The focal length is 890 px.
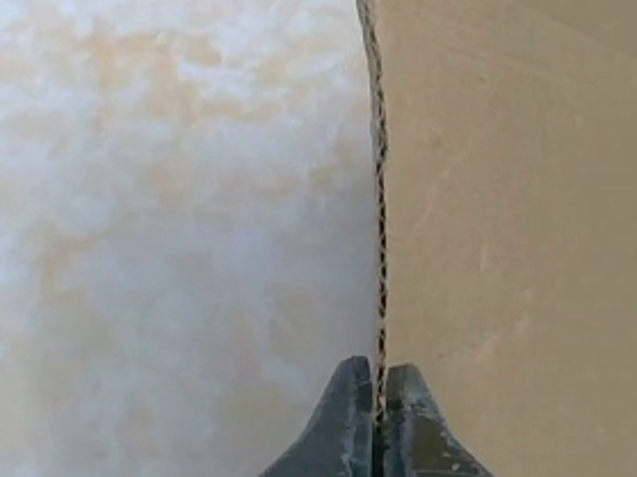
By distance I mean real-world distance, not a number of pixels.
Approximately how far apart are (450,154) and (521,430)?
0.076m

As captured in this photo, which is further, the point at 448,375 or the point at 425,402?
the point at 448,375

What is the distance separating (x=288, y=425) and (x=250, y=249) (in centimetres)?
9.3

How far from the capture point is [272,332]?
0.409m

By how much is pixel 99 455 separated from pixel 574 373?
0.191 m

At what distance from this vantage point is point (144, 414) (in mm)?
365

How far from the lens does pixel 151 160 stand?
448mm

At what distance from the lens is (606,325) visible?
26.6 centimetres

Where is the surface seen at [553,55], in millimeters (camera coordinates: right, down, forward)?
(64, -50, 241)

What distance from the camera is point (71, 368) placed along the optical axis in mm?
367

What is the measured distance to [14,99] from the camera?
0.443 m

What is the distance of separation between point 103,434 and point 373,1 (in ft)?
0.762

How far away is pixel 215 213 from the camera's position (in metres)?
0.441

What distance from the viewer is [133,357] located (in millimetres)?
379

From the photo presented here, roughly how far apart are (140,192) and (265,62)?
131 mm

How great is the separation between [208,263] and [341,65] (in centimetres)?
18.0

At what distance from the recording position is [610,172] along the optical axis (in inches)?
10.53

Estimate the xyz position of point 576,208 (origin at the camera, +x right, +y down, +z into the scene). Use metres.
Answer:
(0.074, -0.008, 0.250)

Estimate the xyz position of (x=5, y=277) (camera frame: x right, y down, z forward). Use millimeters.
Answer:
(-130, 17, 383)
